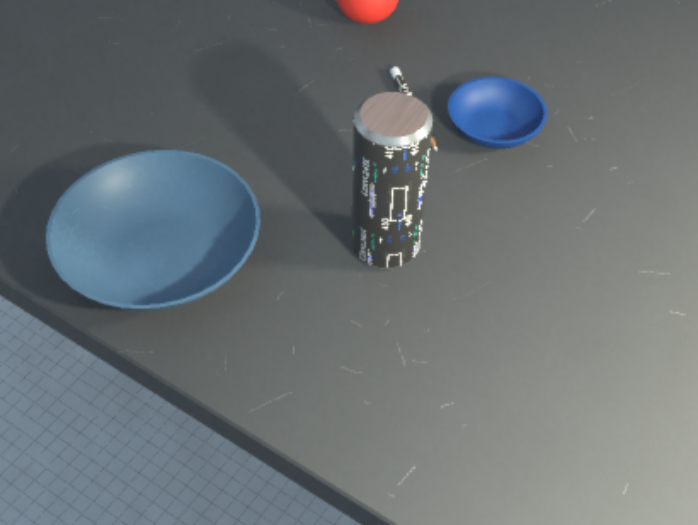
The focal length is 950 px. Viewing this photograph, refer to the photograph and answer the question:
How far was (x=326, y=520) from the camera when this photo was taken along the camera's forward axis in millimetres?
1591

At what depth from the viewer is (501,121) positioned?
0.83 m

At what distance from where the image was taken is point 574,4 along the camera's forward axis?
3.095 feet

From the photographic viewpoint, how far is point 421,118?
2.088 ft

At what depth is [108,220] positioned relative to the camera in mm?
743

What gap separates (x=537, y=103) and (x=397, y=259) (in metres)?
0.21

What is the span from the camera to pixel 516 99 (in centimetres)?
83.5

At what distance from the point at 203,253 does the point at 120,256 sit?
0.207 feet

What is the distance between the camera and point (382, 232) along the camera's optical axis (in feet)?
2.27

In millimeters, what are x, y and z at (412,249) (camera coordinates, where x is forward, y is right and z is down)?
(718, 48, -10)

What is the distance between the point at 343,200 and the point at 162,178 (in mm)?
145

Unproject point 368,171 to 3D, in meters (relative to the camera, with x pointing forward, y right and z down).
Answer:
(0.650, 0.013, -0.062)

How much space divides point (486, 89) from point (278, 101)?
18.3 cm

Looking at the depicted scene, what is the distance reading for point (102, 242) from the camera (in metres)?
0.73

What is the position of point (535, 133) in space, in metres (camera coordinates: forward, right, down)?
(0.790, 0.154, -0.106)

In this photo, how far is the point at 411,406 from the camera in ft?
2.13
